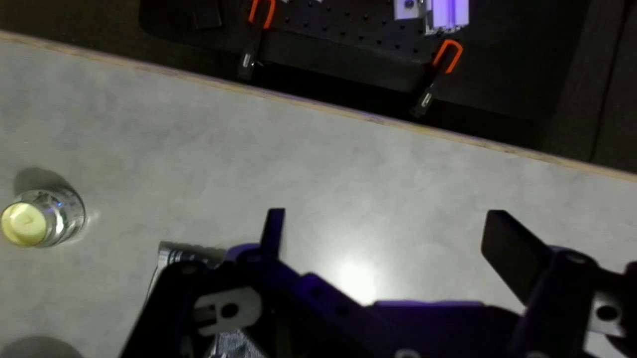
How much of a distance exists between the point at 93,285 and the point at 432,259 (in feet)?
1.622

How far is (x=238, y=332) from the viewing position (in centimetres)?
49.5

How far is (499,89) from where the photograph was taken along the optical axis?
0.510m

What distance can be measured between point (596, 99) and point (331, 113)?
1.072m

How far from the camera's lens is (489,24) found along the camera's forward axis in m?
0.495

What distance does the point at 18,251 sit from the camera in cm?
51.9

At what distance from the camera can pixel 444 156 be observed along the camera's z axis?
20.09 inches

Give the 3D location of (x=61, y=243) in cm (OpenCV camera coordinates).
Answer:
(-36.5, 8.9, 51.9)

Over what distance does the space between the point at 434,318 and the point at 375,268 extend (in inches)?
18.01

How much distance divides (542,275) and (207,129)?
0.460m

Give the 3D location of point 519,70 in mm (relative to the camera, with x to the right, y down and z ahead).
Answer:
(278, -153, 506)

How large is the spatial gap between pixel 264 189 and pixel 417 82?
0.261 m

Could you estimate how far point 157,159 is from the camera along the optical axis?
502 millimetres

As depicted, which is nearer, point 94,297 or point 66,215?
point 66,215

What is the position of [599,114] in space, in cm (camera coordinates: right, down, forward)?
(87.9, -20.8, 114.2)

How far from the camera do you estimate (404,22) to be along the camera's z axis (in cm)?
49.4

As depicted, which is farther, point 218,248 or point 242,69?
point 218,248

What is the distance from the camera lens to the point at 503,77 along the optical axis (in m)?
0.507

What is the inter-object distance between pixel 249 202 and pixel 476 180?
12.72 inches

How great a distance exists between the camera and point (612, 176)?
52.1 centimetres
